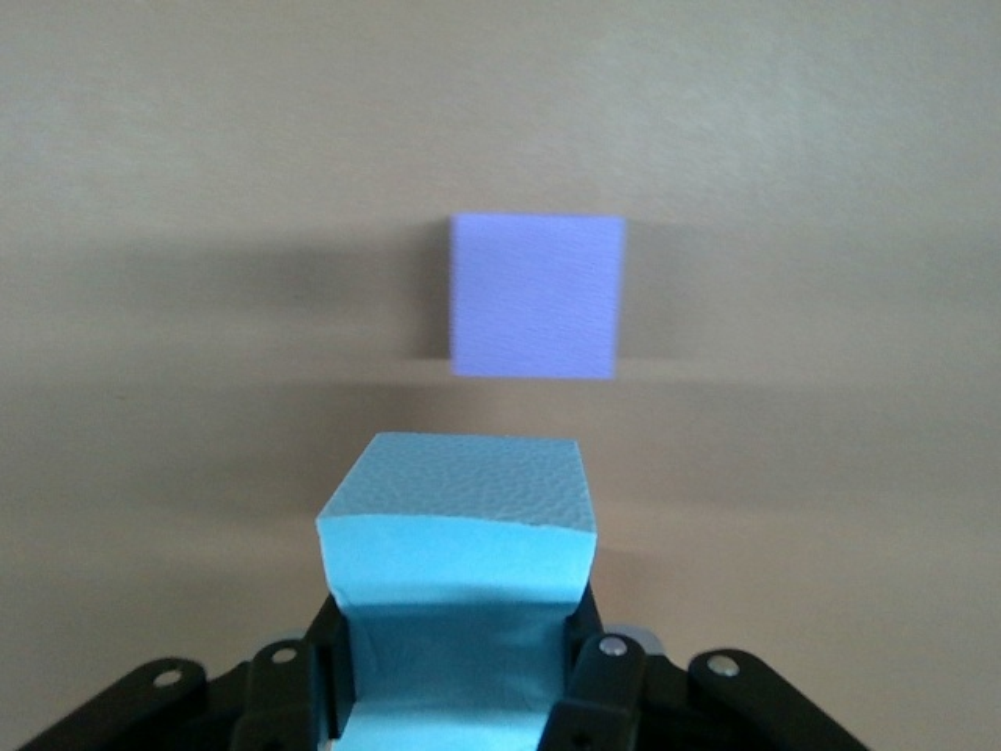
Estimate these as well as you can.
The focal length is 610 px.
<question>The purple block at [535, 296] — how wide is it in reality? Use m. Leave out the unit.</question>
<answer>0.059</answer>
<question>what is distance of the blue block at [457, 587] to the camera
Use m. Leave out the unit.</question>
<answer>0.127</answer>
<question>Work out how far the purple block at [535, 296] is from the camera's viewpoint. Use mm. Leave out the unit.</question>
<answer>213</answer>
